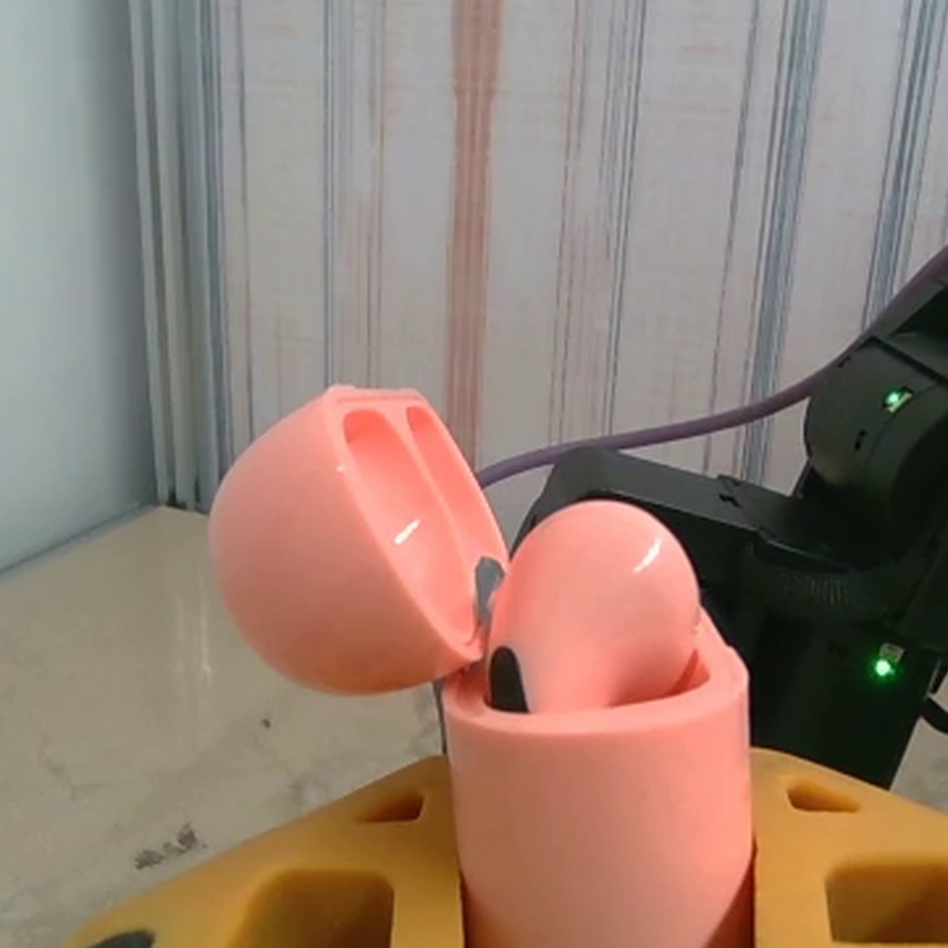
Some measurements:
Q: Which way, left or right, should the lid be dragged across the image to reach the glossy salmon-pink rounded-square charging case at x=602, y=804?
A: left
B: right
A: B
Q: Looking at the frame, which way is the glossy salmon-pink rounded-square charging case at x=602, y=804 from the lid, up or down?
A: down
B: up
A: A
Q: Is the lid narrow enough to grasp if the fingers open to 9.1 mm?
A: Yes
B: No
A: B
